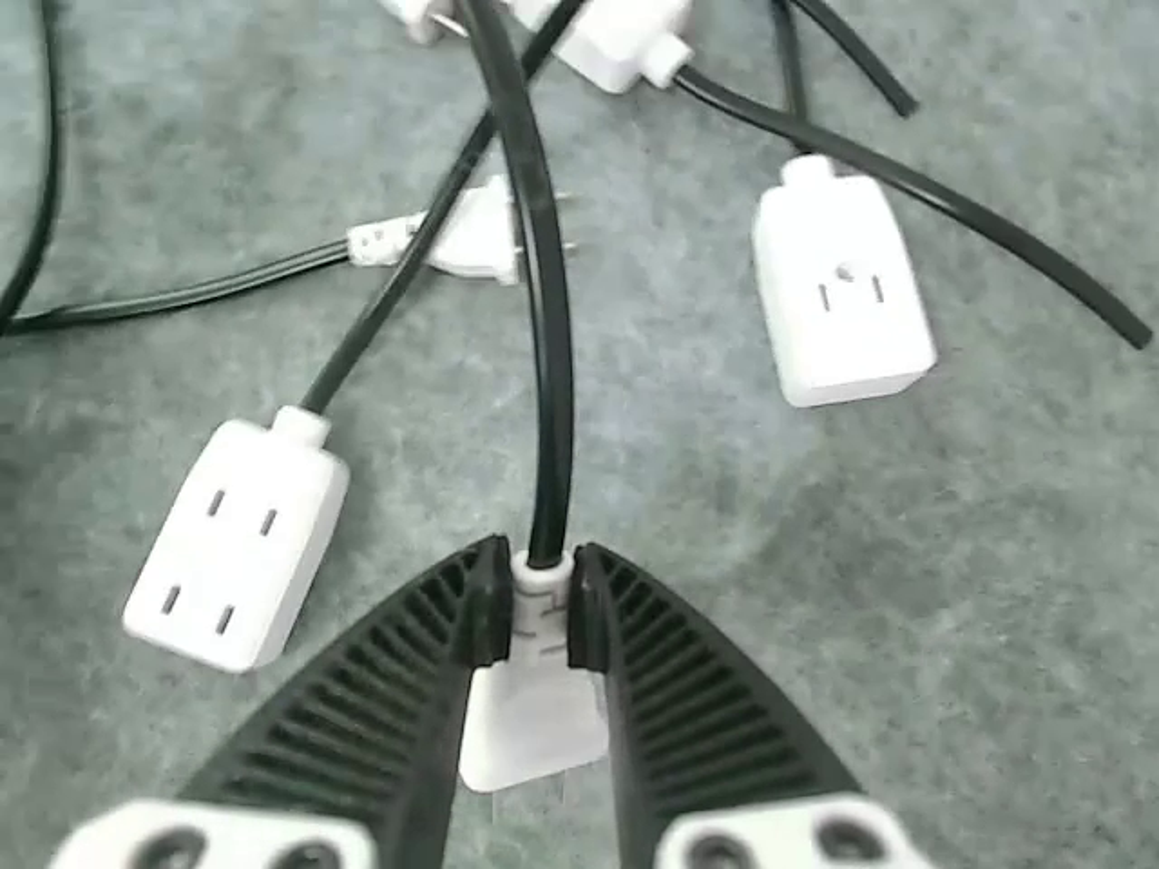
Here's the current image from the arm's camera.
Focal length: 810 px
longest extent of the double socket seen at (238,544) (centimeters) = 5.7
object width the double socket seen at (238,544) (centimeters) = 3.2
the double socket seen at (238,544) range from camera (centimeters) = 17.1
